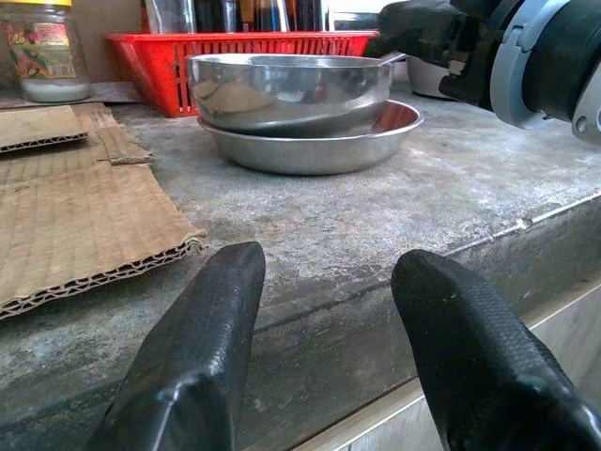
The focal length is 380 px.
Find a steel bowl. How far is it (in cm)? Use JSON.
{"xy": [245, 93], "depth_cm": 22.3}
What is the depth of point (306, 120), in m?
0.230
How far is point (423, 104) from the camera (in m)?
0.492
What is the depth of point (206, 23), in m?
0.423
